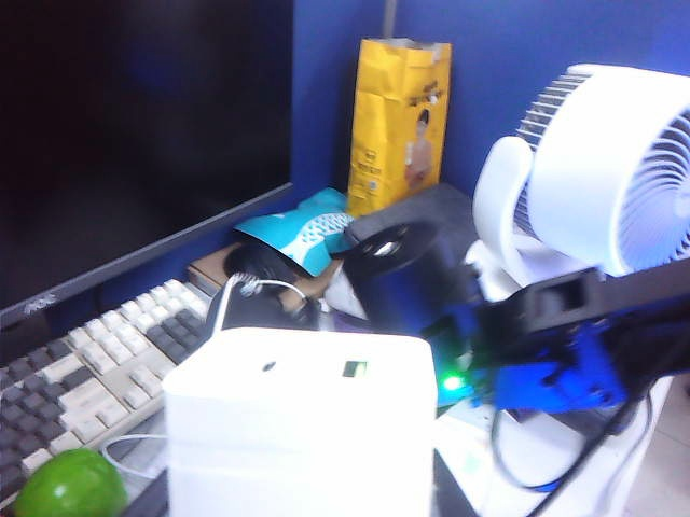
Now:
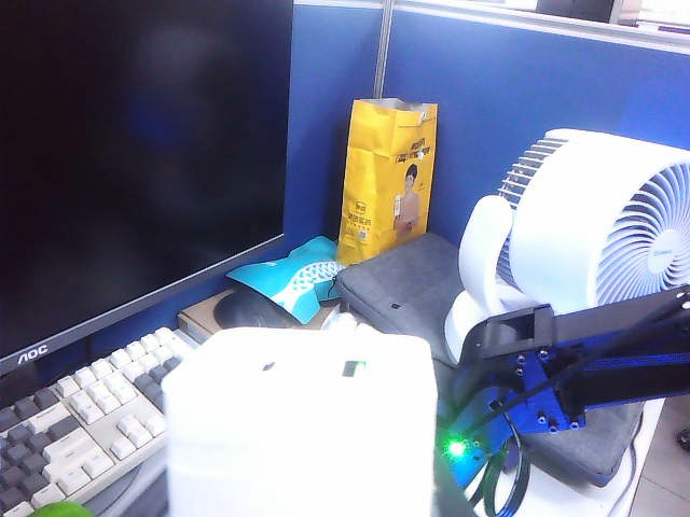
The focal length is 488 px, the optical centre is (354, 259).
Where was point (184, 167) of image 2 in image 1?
[185, 110]
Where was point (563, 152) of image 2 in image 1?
[586, 88]
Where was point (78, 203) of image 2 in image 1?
[75, 147]
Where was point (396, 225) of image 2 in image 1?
[407, 175]
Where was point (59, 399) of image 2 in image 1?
[72, 350]
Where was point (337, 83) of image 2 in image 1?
[345, 22]
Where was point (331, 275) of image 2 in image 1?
[341, 227]
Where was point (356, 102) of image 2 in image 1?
[364, 42]
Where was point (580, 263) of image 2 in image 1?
[603, 206]
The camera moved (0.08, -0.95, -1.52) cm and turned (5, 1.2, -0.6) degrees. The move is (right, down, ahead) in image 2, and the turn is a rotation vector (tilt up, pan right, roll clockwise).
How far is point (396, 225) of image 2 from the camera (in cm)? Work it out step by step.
Match in image 1: (407, 175)
Lens distortion: small
Corrected for the turn = (407, 175) rotated by (-5, -1.2, 0.6) degrees = (397, 219)
Parallax in y = 219 - 225 = -6 px, too small to triangulate
Depth ≈ 83.0 cm
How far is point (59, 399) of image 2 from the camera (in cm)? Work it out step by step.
Match in image 1: (72, 350)
Lens distortion: small
Corrected for the turn = (72, 350) rotated by (-5, -1.2, 0.6) degrees = (51, 393)
Parallax in x = 51 - 59 = -8 px, too small to triangulate
Depth ≈ 52.6 cm
